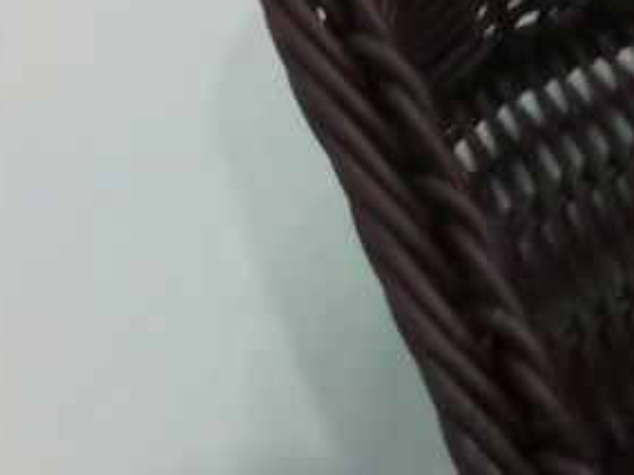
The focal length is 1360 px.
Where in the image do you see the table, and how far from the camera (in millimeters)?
(126,299), 417 millimeters

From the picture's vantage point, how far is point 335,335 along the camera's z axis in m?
0.405

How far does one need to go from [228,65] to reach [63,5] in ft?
0.192

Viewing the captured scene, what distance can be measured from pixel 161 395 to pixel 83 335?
0.102 feet

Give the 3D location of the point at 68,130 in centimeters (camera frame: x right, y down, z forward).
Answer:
(-7.8, -3.4, 43.5)

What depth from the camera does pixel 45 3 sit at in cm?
44.8

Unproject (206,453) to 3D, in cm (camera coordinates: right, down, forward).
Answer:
(-3.2, 6.4, 40.0)

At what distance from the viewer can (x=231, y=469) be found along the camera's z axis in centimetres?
39.7

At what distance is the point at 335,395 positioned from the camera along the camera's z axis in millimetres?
399

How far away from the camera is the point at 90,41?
1.453ft

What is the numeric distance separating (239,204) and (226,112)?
0.031 metres

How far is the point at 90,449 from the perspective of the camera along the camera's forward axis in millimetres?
404

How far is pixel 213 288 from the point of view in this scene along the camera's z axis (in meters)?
0.414

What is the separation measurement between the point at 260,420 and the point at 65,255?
80mm

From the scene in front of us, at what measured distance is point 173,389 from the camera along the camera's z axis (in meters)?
0.407
